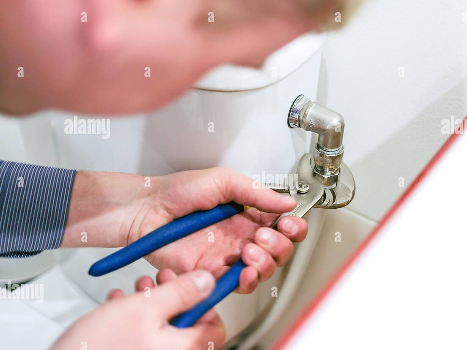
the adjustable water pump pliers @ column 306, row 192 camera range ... 45.8 cm
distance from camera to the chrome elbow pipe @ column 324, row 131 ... 44.4 cm
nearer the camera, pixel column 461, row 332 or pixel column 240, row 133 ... Pixel column 461, row 332
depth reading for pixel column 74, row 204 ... 49.5 cm
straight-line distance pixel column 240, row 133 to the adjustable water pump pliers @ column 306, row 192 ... 6.8 cm
